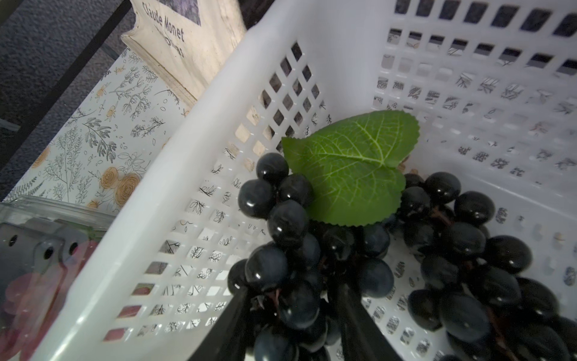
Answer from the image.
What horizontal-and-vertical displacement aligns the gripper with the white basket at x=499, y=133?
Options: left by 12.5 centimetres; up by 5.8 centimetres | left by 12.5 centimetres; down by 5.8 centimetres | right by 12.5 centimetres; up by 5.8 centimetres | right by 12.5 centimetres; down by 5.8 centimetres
right by 12.5 centimetres; up by 5.8 centimetres
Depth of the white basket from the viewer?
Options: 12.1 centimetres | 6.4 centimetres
12.1 centimetres
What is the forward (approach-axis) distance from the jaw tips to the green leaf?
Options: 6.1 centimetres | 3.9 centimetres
3.9 centimetres
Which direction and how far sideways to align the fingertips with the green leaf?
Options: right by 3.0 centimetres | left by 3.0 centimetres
right by 3.0 centimetres
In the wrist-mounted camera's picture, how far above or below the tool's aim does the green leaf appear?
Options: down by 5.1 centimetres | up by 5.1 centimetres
up by 5.1 centimetres
